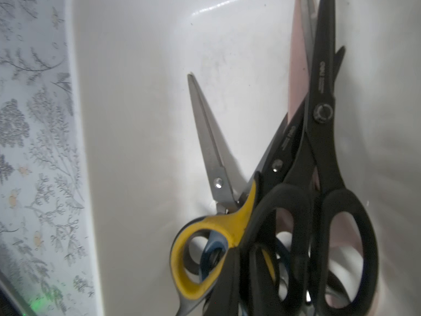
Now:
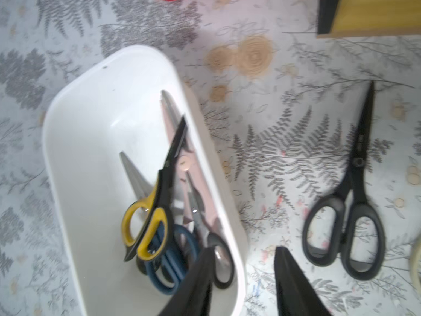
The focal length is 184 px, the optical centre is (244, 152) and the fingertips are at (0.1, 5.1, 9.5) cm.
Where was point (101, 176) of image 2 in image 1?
[151, 103]
